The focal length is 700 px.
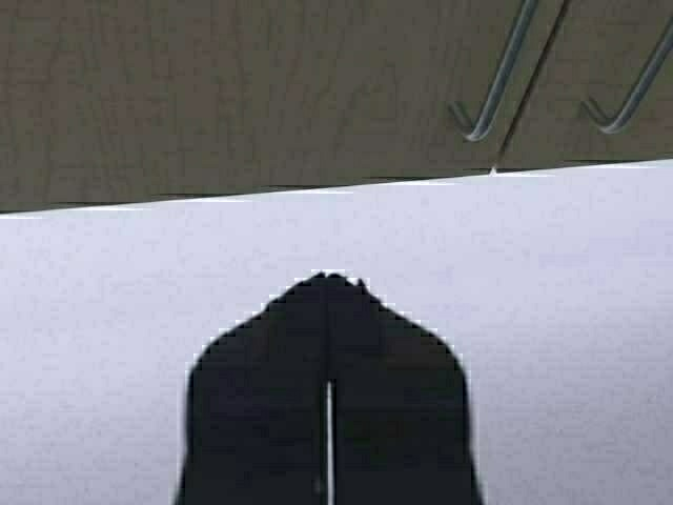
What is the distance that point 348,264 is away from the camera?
2.338 ft

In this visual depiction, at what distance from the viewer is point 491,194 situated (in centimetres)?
81.7

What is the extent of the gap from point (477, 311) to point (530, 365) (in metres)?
0.07

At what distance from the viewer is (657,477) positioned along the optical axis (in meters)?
0.60

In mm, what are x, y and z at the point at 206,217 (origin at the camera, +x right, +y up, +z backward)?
(-134, 57, -726)

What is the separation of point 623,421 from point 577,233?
239mm

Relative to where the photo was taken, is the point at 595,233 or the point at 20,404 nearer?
the point at 20,404

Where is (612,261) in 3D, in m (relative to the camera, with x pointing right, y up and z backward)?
(0.304, 0.012, -0.771)

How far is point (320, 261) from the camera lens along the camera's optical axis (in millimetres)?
709

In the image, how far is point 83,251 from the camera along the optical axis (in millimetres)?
674

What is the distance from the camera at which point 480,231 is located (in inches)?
30.40

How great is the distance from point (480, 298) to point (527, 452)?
16.9 centimetres

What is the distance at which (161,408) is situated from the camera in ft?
1.90

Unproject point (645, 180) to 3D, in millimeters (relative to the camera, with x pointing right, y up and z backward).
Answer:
(386, 115, -875)

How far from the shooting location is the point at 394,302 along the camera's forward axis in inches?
27.09

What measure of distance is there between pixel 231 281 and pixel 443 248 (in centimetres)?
22.8

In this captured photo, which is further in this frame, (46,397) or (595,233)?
(595,233)

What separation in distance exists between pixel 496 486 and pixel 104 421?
1.065 feet

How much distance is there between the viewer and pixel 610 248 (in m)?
0.79

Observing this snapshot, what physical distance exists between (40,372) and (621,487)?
500 mm
